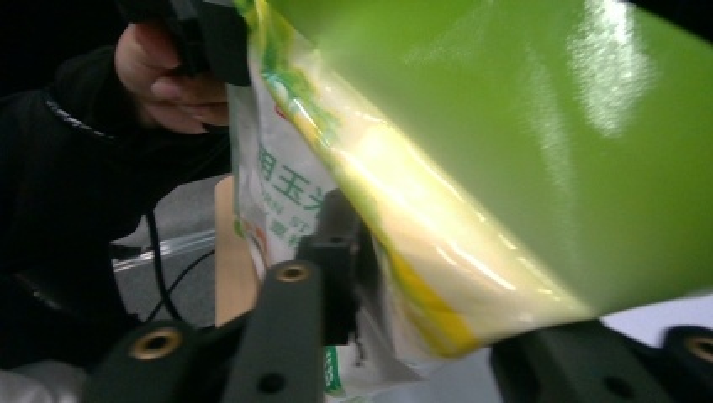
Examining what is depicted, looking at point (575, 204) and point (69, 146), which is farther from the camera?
point (69, 146)

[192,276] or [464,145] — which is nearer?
[464,145]

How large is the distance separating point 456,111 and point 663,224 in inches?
1.58

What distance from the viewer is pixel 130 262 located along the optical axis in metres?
1.407

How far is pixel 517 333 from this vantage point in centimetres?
6.3

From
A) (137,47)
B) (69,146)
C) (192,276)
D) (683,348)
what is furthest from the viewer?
(192,276)

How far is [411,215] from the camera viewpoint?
70 millimetres

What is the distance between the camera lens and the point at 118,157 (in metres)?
0.278

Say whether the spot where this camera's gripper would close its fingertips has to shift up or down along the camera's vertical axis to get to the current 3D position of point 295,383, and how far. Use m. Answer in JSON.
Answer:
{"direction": "down", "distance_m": 0.018}

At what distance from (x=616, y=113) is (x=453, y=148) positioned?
0.028m

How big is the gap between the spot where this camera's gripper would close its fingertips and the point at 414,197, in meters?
0.041

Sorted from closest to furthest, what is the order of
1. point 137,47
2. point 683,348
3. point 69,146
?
1. point 683,348
2. point 137,47
3. point 69,146

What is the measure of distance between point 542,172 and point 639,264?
2.2cm

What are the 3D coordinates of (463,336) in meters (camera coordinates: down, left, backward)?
(0.025, -0.020, -0.068)

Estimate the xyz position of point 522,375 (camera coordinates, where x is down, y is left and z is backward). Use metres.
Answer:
(0.031, -0.030, -0.065)

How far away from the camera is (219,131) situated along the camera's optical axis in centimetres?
22.8

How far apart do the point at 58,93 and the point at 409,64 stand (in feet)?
0.950

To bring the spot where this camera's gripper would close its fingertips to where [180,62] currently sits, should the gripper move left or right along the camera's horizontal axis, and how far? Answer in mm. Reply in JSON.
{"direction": "left", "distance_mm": 89}

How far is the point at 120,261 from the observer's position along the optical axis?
1407 mm

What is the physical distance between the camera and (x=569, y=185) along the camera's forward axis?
0.064 m

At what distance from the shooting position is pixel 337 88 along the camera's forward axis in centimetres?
8.4

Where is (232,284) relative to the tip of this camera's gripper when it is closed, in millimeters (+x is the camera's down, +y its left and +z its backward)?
(81, 137, -268)

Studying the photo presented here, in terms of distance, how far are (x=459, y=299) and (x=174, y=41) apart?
0.156 m

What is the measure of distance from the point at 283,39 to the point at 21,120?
0.319 m

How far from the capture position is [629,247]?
0.062 m

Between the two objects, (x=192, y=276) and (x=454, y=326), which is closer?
(x=454, y=326)

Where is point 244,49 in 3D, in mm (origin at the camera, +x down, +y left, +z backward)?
(-50, 36, -119)
